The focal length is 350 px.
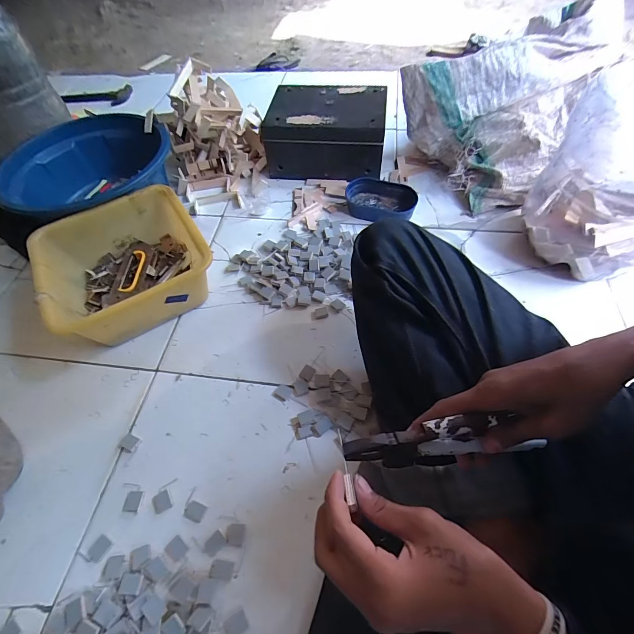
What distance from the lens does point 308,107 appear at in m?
0.795

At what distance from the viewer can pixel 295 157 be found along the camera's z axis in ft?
2.680

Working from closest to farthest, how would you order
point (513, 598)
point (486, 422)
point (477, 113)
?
1. point (513, 598)
2. point (486, 422)
3. point (477, 113)

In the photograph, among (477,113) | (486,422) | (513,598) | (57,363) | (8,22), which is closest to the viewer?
(513,598)

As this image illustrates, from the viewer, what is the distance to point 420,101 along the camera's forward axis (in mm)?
701

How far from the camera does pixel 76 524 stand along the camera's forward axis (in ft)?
1.545

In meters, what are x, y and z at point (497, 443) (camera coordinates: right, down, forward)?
(0.164, 0.115, 0.313)

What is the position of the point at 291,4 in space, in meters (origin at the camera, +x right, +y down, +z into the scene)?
(-0.152, -1.832, 2.027)

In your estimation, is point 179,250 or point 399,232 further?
point 179,250

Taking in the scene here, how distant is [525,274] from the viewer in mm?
676

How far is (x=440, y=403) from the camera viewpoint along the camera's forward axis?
31.5 centimetres

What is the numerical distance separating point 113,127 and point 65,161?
0.143 metres

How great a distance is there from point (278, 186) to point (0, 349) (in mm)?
663

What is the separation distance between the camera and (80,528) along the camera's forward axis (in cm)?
46.8

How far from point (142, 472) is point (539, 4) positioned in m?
2.285

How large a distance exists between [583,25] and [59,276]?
3.670ft

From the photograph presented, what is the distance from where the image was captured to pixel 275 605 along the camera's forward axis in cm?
41.2

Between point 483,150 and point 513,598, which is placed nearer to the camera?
point 513,598

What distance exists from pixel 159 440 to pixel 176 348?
16.1 centimetres

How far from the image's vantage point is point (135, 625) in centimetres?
39.5

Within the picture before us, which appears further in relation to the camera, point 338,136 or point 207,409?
point 338,136

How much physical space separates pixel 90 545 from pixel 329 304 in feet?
1.638

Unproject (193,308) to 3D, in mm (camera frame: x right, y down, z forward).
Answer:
(-235, -16, 658)
